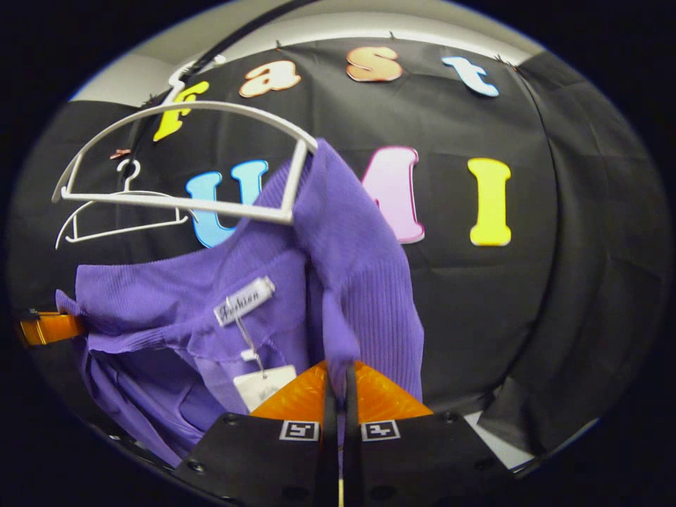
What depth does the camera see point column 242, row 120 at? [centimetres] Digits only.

59.1

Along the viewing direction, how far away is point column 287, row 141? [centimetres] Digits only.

59.5

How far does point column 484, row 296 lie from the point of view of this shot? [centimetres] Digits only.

58.7

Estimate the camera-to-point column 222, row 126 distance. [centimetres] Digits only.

59.6

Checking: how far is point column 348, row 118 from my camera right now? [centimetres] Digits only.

56.0

